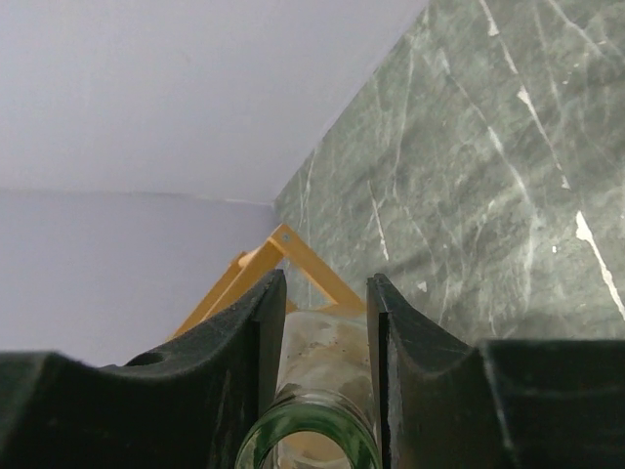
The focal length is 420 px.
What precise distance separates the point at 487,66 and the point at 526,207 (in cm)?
13.3

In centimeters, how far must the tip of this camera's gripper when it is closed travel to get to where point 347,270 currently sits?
42.3

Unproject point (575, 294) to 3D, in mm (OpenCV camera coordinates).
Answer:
(192, 44, 294)

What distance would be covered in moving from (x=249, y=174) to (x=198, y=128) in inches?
5.68

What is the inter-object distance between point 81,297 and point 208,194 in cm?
25.7

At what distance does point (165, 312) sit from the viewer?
0.669 metres

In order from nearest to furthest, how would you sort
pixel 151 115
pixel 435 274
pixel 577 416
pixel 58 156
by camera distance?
1. pixel 577 416
2. pixel 435 274
3. pixel 151 115
4. pixel 58 156

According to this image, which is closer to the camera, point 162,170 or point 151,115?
point 151,115

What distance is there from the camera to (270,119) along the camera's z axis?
1.945 feet

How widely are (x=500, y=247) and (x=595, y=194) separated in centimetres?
8.9

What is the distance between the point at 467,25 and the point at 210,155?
1.347 ft

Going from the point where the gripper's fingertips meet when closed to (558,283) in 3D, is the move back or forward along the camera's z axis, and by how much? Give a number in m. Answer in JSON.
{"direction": "forward", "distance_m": 0.156}

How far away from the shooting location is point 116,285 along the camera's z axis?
0.656m

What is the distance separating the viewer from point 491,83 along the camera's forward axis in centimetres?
36.0

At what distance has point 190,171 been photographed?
2.255ft

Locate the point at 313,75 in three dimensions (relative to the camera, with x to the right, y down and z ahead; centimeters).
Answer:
(0.2, -19.6, 52.3)

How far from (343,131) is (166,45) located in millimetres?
239

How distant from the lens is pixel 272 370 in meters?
0.123

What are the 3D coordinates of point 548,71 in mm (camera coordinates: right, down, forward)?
(183, -126, 313)

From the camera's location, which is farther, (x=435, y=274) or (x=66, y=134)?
(x=66, y=134)

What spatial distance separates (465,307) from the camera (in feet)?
1.269

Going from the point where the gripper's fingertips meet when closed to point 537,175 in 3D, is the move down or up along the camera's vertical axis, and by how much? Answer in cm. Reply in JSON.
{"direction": "up", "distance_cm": 6.5}

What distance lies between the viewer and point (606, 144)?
0.274 metres

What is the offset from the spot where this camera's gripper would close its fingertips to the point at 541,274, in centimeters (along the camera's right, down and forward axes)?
(17.3, 1.3, 16.8)

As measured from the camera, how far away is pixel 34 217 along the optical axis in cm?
64.8

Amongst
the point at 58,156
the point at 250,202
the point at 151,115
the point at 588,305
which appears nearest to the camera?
the point at 588,305

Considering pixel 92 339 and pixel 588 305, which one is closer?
pixel 588 305
